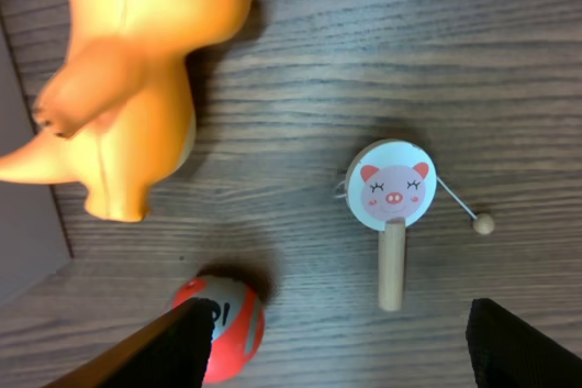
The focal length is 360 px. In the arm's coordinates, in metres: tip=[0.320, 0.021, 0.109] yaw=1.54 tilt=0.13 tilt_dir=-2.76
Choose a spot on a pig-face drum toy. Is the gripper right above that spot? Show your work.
Pig-face drum toy: at (392, 175)
Going straight down, the gripper lands at: (344, 200)
Error right in the image ≈ 0.025 m
Error up in the image ≈ 0.015 m
Image right, in the arm's axes = (cos(yaw), sin(yaw)) = (cos(1.54), sin(1.54)) = (0.031, 1.000)
Image up, in the arm's axes = (-sin(yaw), cos(yaw)) = (-1.000, 0.031)
Move = error right · image right + error up · image up = 0.025 · (0.031, 1.000) + 0.015 · (-1.000, 0.031) = (-0.014, 0.025) m
New position = tip + move = (0.320, 0.021) + (-0.014, 0.025) = (0.306, 0.046) m
Length of the move = √((-0.014)² + 0.025²) = 0.029 m
Lined up (within 0.02 m)? 0.029 ≥ 0.02, so no
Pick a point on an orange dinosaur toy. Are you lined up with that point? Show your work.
Orange dinosaur toy: at (113, 113)
Going straight down, the gripper lands at: (344, 200)
Error right in the image ≈ -0.091 m
Error up in the image ≈ 0.048 m
Image right, in the arm's axes = (cos(yaw), sin(yaw)) = (cos(1.54), sin(1.54)) = (0.031, 1.000)
Image up, in the arm's axes = (-sin(yaw), cos(yaw)) = (-1.000, 0.031)
Move = error right · image right + error up · image up = -0.091 · (0.031, 1.000) + 0.048 · (-1.000, 0.031) = (-0.051, -0.090) m
New position = tip + move = (0.320, 0.021) + (-0.051, -0.090) = (0.269, -0.069) m
Length of the move = √((-0.051)² + (-0.090)²) = 0.103 m
Lined up (within 0.02 m)? 0.103 ≥ 0.02, so no
